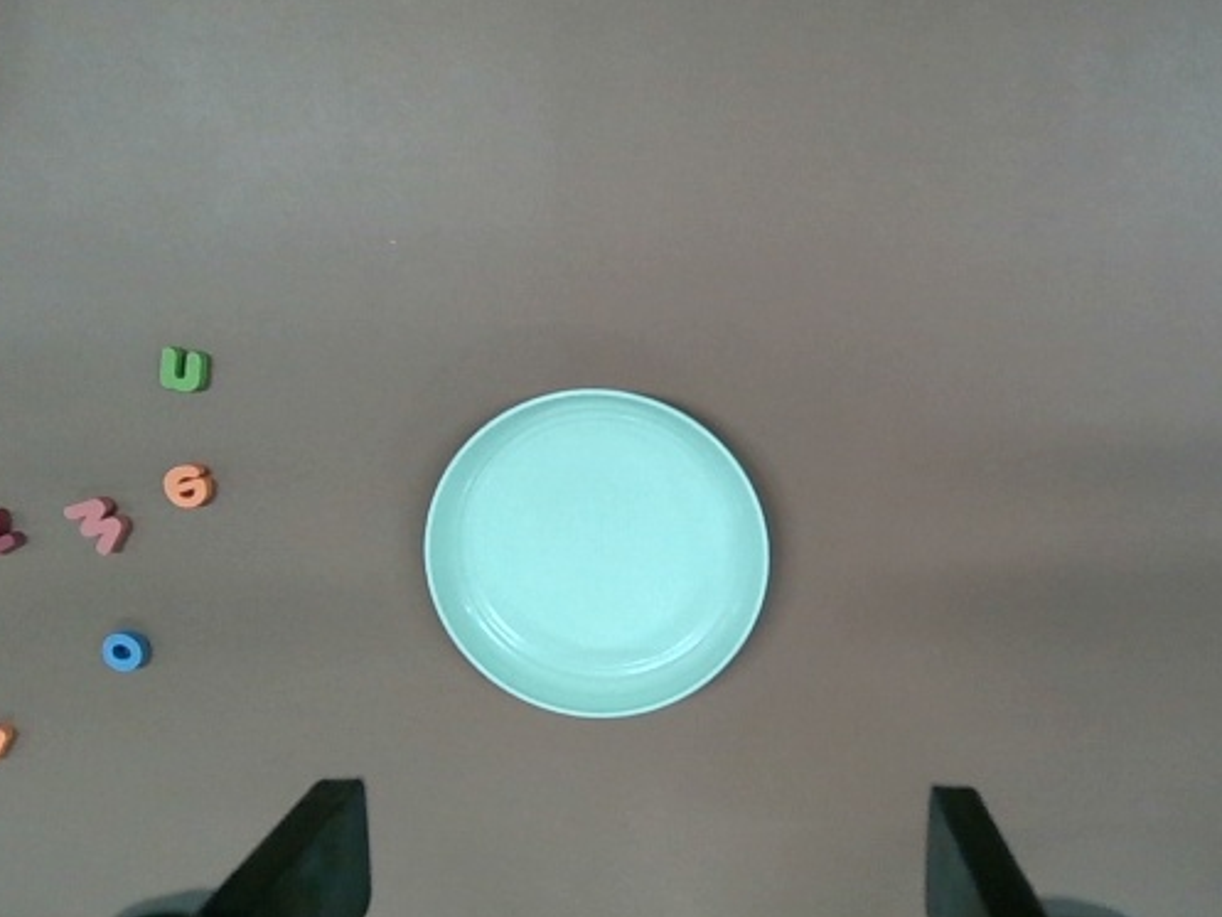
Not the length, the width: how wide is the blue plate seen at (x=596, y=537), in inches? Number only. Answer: 7.8
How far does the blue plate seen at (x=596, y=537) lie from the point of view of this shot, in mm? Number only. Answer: 568
